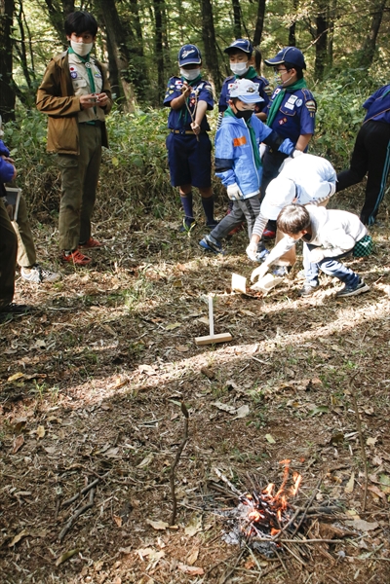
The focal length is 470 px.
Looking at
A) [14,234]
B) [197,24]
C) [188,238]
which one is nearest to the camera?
[14,234]

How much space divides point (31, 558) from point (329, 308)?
3.03 m

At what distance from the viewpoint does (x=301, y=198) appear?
434 cm

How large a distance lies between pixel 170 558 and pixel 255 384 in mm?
1374

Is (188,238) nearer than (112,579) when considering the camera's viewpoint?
No

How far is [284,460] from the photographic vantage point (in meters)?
2.51

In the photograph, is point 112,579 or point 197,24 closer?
point 112,579

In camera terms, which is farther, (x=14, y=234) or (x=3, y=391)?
(x=14, y=234)

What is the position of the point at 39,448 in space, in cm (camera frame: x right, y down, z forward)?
(-92, 93, 281)

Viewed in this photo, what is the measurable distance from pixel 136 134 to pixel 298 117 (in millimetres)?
2659

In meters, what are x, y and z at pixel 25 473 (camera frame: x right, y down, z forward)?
(-0.94, 1.01, 2.64)

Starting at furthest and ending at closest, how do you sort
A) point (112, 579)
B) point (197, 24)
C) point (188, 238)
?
1. point (197, 24)
2. point (188, 238)
3. point (112, 579)

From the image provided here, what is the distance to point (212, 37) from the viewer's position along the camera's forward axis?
11.0 meters

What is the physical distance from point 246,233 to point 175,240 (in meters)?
0.87

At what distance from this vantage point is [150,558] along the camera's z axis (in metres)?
2.15

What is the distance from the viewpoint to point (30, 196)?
6.21m

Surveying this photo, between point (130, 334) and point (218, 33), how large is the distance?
43.0 feet

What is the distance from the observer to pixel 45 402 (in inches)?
125

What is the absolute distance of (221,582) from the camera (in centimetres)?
203

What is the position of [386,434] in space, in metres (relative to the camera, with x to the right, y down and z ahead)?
(1.13, 0.84, 2.78)

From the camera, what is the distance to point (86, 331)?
399cm

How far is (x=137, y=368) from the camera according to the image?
352 centimetres

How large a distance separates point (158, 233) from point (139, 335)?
2235 millimetres
